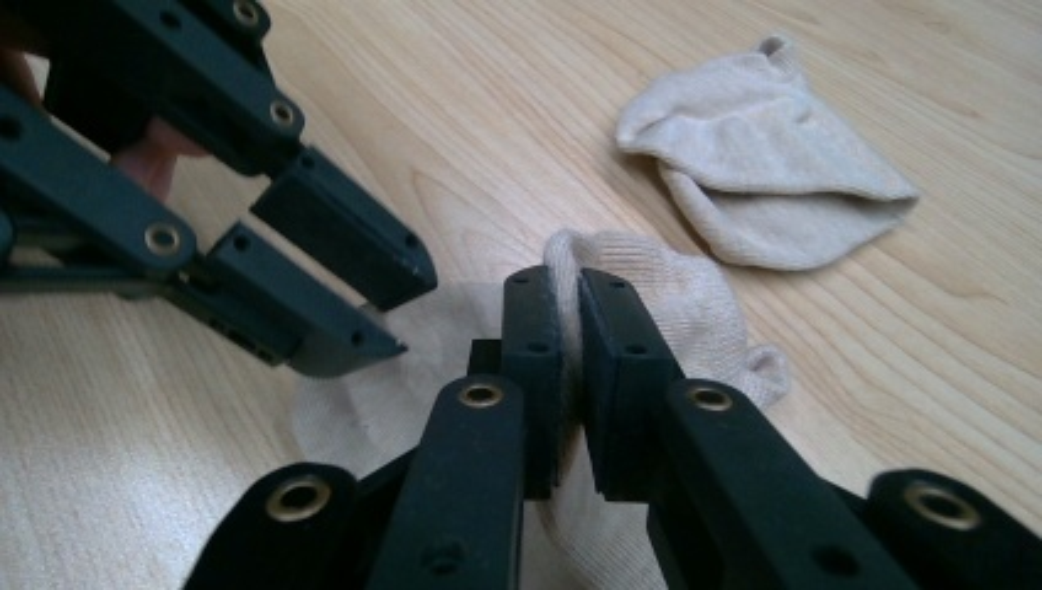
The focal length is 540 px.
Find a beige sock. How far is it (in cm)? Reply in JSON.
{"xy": [787, 190], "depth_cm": 17.2}
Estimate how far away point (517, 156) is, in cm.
19.2
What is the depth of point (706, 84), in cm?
19.1
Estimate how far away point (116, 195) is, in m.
0.081
